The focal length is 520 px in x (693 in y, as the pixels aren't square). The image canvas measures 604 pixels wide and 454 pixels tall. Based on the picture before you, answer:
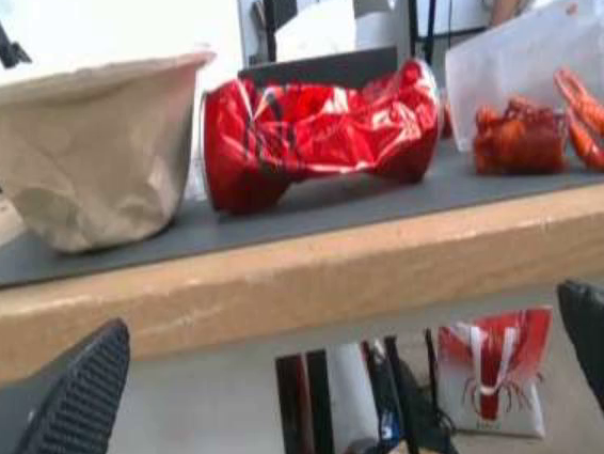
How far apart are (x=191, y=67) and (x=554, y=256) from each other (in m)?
0.171

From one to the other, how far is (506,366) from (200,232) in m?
1.309

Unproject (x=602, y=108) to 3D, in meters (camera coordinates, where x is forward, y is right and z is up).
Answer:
(0.288, 0.164, 0.048)

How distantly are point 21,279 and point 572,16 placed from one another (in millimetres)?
324

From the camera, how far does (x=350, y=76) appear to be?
72.3 cm

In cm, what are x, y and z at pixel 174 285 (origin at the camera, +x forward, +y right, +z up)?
(20.3, -5.0, -1.8)

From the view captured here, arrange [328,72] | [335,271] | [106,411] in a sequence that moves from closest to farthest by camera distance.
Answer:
[106,411] < [335,271] < [328,72]

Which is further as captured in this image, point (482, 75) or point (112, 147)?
point (482, 75)

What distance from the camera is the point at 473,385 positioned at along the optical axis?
4.689ft

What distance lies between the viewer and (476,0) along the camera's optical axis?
258.8cm

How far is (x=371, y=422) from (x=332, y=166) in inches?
40.58

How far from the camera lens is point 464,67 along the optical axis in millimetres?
356

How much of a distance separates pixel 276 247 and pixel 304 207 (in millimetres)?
58

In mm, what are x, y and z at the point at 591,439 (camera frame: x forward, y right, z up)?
(1384, 787, -433)

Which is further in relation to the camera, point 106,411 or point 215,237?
point 215,237

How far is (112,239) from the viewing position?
0.835 ft

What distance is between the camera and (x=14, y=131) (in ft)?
0.699

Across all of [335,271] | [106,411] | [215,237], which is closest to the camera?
[106,411]

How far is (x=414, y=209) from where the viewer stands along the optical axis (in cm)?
24.6

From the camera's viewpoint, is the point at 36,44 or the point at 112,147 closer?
the point at 112,147

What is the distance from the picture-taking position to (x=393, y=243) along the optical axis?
211 mm

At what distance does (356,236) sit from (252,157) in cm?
7.4

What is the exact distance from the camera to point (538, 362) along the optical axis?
138.3 centimetres
